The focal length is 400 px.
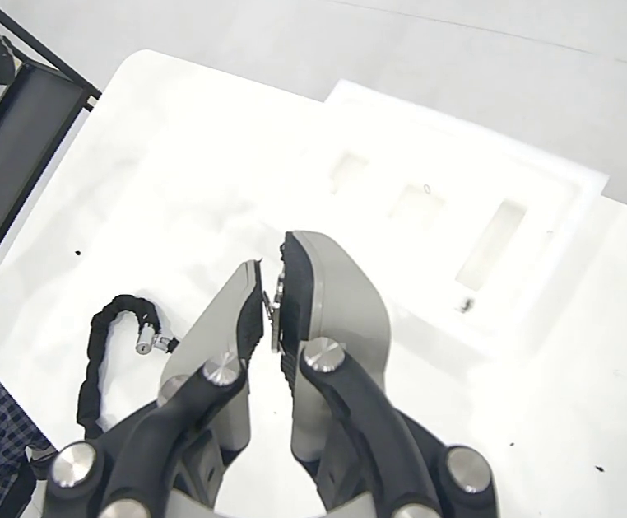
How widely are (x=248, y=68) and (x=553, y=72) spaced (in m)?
0.962

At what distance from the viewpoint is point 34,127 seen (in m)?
1.064

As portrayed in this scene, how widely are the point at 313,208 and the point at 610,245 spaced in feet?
1.001

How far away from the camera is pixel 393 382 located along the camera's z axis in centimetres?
41.9

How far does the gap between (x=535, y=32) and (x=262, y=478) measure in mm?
1331

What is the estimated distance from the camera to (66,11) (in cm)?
183.3

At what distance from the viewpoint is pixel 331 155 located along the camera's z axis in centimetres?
47.2

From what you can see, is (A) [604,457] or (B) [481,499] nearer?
(B) [481,499]

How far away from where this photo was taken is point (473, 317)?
0.382 metres

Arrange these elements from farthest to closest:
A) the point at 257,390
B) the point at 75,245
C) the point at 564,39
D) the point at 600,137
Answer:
1. the point at 564,39
2. the point at 600,137
3. the point at 75,245
4. the point at 257,390

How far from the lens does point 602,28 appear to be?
3.521ft

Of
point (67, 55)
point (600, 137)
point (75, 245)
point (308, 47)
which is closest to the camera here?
point (75, 245)

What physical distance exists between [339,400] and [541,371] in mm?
380

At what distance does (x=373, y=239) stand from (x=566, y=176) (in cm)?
19.6

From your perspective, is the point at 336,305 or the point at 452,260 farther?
the point at 452,260

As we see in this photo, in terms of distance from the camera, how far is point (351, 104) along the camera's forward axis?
473 millimetres

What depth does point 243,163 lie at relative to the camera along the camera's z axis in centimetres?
53.9

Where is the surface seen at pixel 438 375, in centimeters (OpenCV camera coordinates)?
(12.7, 12.0, 40.8)

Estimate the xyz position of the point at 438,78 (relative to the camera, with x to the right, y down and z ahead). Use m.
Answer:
(0.369, -0.537, 1.176)

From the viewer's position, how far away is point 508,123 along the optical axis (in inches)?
42.75

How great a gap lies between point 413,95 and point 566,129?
42.0 centimetres

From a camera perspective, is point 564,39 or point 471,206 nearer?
point 471,206

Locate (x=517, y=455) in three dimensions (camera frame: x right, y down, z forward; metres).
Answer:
(0.191, 0.185, 0.371)
